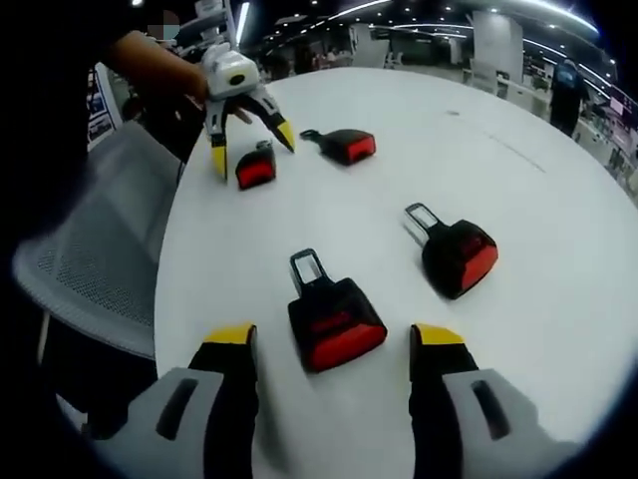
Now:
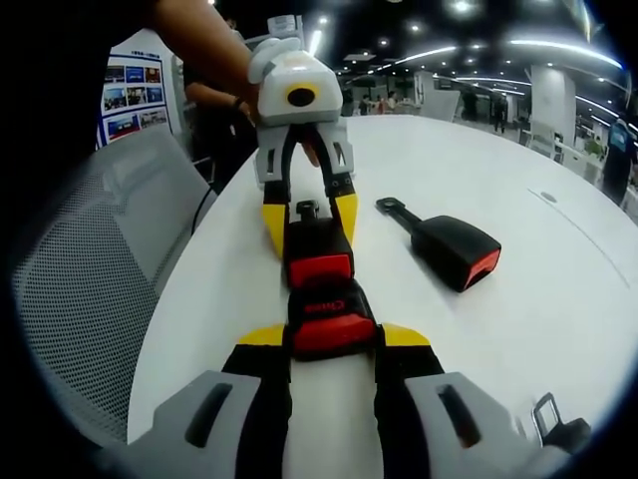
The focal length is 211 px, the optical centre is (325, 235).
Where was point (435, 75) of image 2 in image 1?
[371, 25]
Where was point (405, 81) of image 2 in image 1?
[341, 34]
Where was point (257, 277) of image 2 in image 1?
[229, 190]
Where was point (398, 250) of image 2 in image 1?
[312, 156]
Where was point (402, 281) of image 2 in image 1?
[314, 168]
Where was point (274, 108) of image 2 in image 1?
[221, 88]
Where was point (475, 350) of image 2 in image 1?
[361, 190]
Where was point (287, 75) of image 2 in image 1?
[228, 68]
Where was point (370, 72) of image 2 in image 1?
[303, 31]
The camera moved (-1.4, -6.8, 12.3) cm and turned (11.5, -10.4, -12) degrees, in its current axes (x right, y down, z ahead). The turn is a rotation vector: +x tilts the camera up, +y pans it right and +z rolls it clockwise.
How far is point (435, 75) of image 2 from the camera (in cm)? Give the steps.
Match in image 1: (371, 25)
Lens distortion: too large to triangulate
Depth by eye ≈ 400.7 cm
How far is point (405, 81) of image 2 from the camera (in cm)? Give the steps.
Match in image 1: (341, 34)
Lens distortion: too large to triangulate
Depth by eye ≈ 445.3 cm
